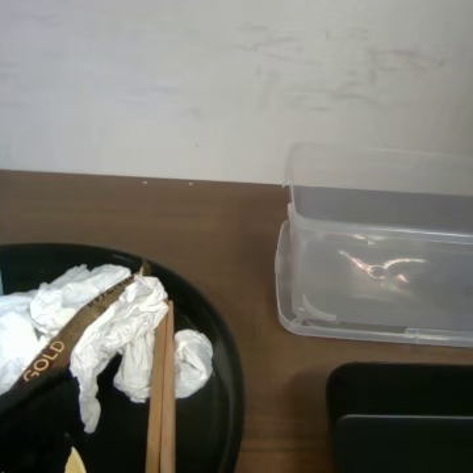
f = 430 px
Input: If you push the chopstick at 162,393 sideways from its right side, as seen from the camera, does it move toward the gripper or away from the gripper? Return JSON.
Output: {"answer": "away from the gripper"}
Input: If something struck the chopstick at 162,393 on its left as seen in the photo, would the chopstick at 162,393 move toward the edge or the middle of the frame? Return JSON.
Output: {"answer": "the middle"}
